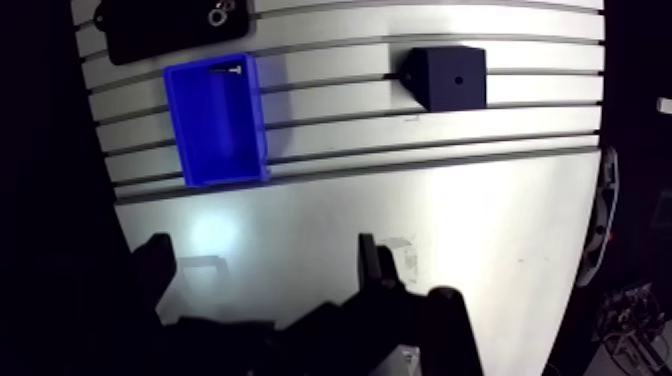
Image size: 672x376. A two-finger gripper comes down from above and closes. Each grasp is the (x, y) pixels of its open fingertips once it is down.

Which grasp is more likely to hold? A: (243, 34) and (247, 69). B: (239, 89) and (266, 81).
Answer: B

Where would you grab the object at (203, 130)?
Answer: [[239, 102], [268, 81]]

